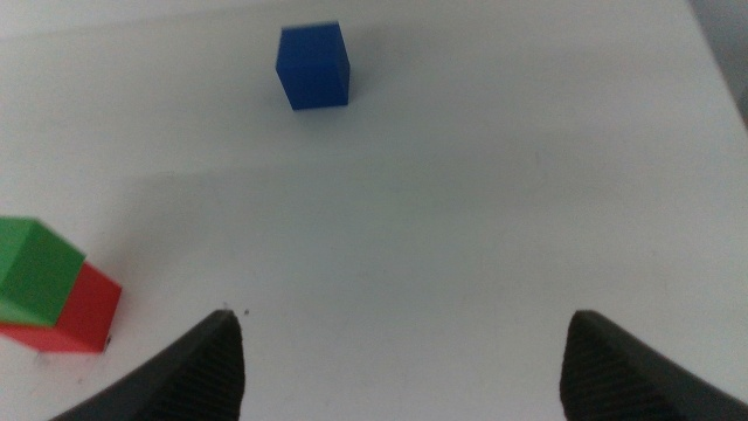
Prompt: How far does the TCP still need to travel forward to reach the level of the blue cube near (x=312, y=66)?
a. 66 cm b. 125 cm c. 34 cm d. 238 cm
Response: c. 34 cm

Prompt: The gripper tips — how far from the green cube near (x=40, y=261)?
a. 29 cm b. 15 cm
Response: a. 29 cm

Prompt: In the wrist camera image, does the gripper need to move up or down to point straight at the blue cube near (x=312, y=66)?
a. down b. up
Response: b. up

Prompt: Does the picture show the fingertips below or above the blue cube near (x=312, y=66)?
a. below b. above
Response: a. below

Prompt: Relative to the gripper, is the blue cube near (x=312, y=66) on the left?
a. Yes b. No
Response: a. Yes

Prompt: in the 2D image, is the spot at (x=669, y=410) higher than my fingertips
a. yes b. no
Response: b. no

